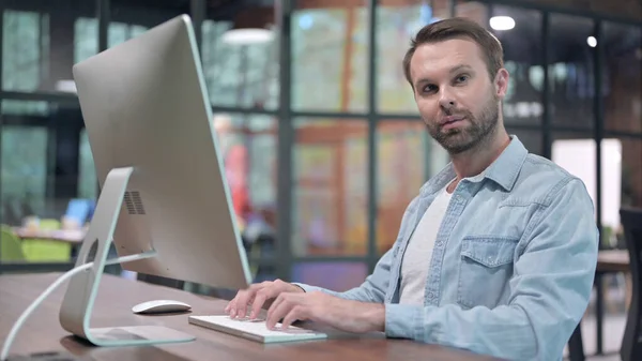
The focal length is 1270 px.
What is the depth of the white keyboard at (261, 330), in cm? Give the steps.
Edges: (189, 316), (317, 339)
Physical size ≈ 21.9 cm
Size in the image = sqrt((317 - 189)^2 + (339 - 316)^2) = 130 px
Depth = focal length * physical size / size in the image = 1270 * 21.9 / 130 = 213.9 cm
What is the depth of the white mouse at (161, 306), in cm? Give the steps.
Edges: (131, 308), (190, 305)
Physical size ≈ 11.2 cm
Size in the image = sqrt((190 - 131)^2 + (308 - 305)^2) = 59 px
Depth = focal length * physical size / size in the image = 1270 * 11.2 / 59 = 241.1 cm
